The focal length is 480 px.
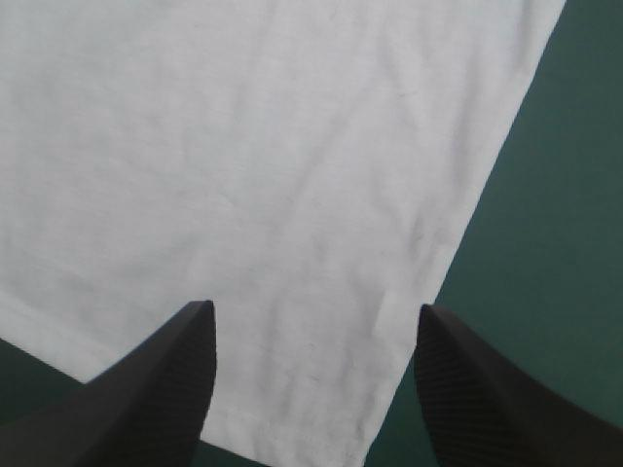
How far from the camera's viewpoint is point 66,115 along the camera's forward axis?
0.248m

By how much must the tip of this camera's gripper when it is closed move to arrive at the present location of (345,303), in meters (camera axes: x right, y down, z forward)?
(0.016, 0.015, 0.121)

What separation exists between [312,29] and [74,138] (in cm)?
13.4

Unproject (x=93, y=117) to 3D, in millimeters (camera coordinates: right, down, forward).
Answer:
(-111, -48, 249)

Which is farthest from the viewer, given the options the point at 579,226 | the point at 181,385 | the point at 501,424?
the point at 579,226

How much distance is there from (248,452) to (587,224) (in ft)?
0.667

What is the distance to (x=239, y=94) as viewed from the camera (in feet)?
0.801

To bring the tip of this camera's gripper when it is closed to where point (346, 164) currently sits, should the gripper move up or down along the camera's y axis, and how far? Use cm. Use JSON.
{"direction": "up", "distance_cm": 5.5}

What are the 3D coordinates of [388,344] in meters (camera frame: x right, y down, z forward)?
(0.039, 0.068, 0.243)

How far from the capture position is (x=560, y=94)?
234mm

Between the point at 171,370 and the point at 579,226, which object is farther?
the point at 579,226

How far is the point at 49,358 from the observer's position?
0.253 metres

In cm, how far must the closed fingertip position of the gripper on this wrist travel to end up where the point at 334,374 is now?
13.4

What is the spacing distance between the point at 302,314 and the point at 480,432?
0.168m

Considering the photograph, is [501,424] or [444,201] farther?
[444,201]

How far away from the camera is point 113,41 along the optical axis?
24.7 cm

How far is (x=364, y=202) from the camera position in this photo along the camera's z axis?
0.238m

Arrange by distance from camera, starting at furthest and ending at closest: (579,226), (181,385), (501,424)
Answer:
(579,226) → (181,385) → (501,424)

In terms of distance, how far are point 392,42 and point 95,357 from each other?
0.723 feet

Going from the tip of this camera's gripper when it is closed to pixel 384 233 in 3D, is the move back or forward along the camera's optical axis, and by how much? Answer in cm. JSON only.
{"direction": "forward", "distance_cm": 11.8}

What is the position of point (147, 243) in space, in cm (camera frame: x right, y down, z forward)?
(-8.5, 1.7, 25.0)

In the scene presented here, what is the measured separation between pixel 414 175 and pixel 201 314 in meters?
0.154

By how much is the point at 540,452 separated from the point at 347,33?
0.213 m

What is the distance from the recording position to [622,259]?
0.233 meters

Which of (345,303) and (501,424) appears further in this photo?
(345,303)

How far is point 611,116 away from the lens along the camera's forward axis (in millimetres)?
232

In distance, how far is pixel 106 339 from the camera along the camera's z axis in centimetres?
25.2
